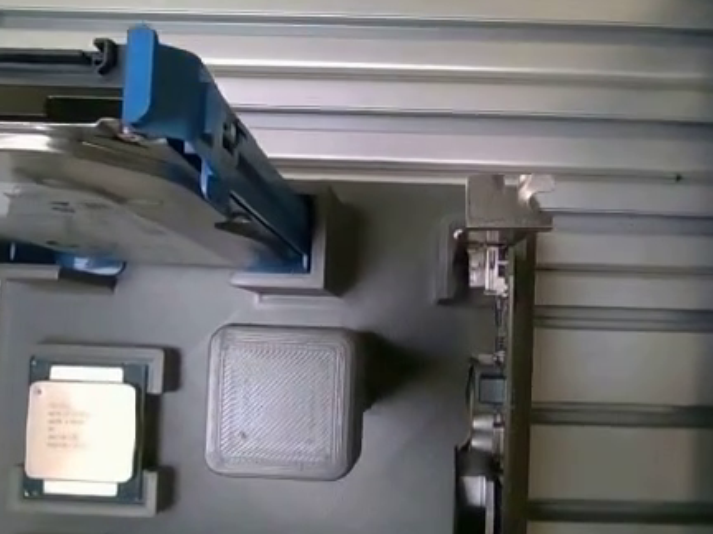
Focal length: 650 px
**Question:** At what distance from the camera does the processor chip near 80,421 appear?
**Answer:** It's about 0.248m away.

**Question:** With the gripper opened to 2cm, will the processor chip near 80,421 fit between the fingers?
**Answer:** no

